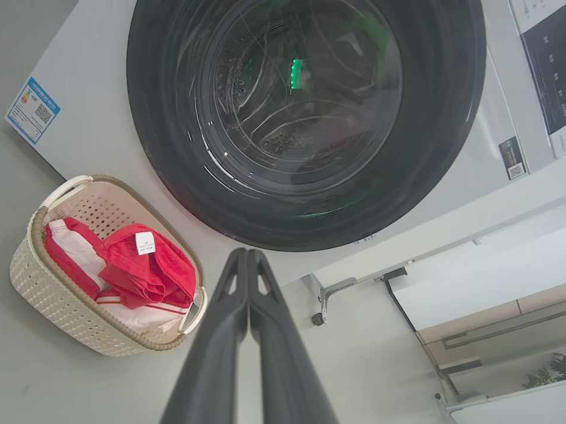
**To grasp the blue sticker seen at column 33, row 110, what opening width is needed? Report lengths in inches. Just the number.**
3.0

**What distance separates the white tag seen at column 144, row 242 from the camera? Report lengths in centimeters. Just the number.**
40.0

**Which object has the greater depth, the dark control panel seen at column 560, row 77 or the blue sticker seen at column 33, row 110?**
blue sticker

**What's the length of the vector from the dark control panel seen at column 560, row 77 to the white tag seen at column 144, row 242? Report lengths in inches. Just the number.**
24.4

